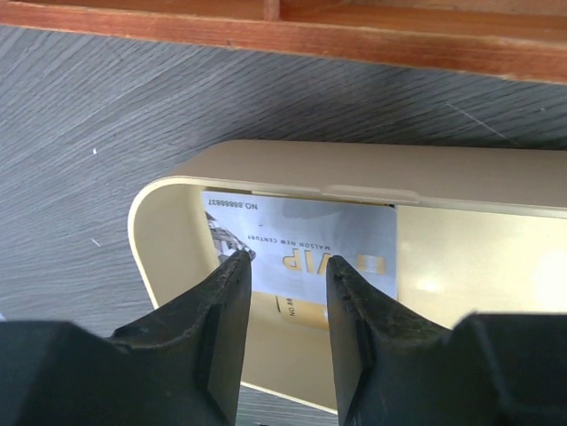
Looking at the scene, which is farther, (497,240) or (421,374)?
(497,240)

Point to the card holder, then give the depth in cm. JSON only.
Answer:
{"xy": [485, 177], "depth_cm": 9.6}

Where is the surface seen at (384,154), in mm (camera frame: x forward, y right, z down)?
(119, 32, -18)

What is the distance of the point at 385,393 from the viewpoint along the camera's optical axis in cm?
5.5

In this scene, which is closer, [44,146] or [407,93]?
[407,93]

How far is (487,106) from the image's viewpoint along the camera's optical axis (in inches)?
4.48

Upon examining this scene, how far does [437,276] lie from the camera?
0.495 feet

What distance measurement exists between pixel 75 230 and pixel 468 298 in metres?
0.227

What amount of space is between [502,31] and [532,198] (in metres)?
0.036

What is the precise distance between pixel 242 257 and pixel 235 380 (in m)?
0.043

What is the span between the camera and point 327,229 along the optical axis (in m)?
0.152

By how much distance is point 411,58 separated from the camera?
0.072 meters

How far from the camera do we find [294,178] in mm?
110

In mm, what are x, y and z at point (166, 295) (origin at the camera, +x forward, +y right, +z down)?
(166, -51, 35)

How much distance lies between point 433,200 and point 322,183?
2.9cm

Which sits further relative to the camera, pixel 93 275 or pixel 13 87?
pixel 93 275

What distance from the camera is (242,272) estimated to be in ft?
0.409

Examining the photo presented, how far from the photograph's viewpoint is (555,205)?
80 millimetres
